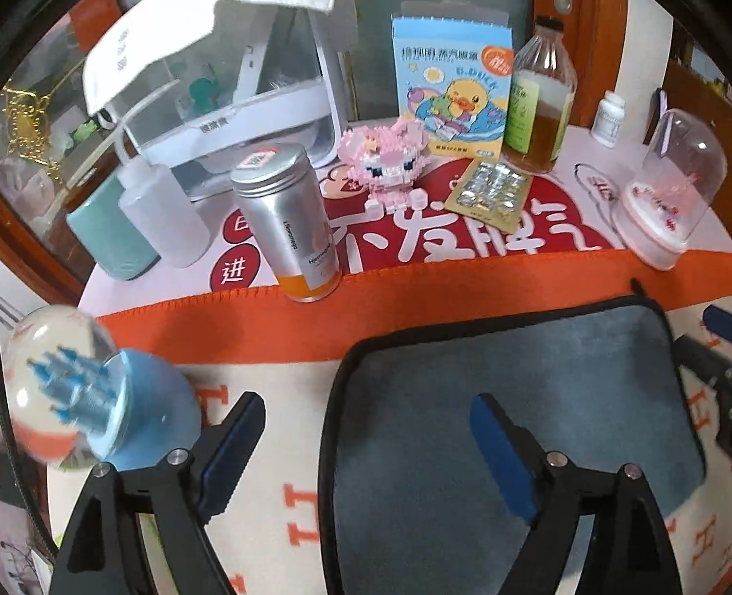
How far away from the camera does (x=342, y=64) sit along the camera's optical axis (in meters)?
0.340

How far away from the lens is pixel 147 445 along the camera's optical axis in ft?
0.428

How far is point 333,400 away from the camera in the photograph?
0.164 m

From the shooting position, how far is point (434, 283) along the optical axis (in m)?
0.228

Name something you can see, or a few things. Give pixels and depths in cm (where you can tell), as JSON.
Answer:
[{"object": "silver can", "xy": [287, 220], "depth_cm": 17.1}, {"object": "cream-and-orange cloth", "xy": [287, 474], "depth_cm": 16.5}, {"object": "blue snow globe", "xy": [74, 400]}]

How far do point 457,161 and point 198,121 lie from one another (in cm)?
29.1

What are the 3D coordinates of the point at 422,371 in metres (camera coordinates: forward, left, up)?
(0.181, -0.035, -0.046)

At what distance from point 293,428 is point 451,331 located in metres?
0.124

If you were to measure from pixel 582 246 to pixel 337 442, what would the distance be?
10.93 inches

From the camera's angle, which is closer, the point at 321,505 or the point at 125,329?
the point at 321,505

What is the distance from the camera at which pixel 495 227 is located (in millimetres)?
252

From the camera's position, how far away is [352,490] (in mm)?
141

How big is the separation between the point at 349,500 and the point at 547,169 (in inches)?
15.23

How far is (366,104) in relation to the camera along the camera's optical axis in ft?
1.397

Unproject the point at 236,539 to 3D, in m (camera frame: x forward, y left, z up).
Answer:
(0.139, 0.089, -0.163)

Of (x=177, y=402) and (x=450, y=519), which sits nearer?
(x=450, y=519)

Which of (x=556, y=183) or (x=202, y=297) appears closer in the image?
(x=202, y=297)

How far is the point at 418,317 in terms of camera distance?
0.214 meters
